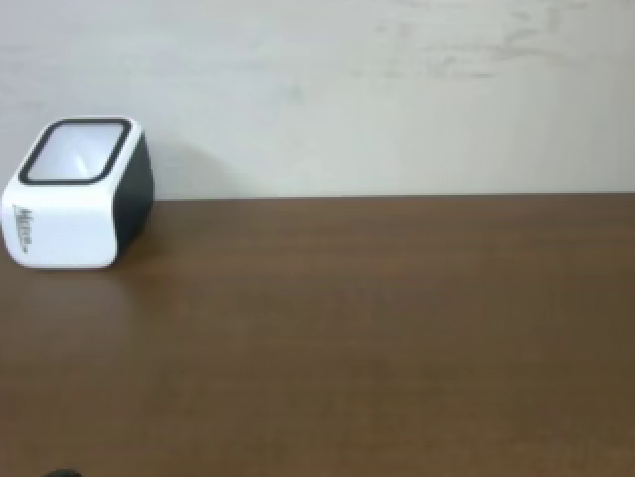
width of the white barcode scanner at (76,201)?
The width of the white barcode scanner at (76,201) is 0.116 m.
